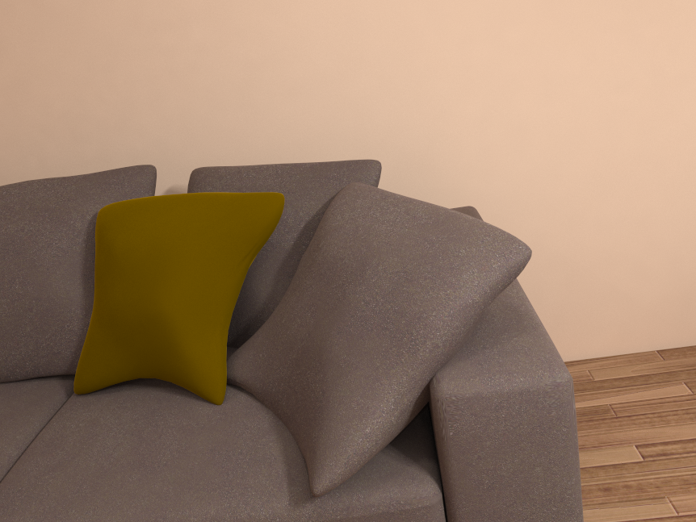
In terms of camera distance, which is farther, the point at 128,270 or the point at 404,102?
the point at 404,102

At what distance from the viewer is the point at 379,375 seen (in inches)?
54.2

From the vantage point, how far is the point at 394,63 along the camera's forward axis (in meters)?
2.53

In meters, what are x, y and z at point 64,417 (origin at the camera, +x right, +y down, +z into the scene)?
(-0.76, 0.42, 1.88)

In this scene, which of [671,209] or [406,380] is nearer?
[406,380]

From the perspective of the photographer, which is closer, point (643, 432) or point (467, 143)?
point (643, 432)

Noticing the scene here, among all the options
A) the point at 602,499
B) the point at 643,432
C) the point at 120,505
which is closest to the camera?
the point at 120,505

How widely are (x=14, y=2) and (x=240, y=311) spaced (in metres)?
1.44

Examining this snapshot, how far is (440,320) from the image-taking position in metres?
1.35

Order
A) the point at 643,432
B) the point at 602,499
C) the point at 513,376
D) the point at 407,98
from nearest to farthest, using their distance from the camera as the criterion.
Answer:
1. the point at 513,376
2. the point at 602,499
3. the point at 643,432
4. the point at 407,98

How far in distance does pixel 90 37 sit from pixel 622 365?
91.2 inches

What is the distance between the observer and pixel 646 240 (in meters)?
2.71

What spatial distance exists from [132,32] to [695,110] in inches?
78.4

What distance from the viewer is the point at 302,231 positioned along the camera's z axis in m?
1.97

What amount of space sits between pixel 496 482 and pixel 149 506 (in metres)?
0.70

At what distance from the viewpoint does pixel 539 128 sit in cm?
259

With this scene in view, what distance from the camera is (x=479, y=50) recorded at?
8.23 feet

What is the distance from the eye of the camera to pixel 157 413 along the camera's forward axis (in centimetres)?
178

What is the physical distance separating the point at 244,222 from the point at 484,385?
777mm

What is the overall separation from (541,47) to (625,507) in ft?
4.95

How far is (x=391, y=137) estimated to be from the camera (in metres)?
2.61

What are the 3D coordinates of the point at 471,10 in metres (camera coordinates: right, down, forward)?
(0.42, -0.85, 2.47)

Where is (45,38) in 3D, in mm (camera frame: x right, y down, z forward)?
(-1076, -793, 2525)
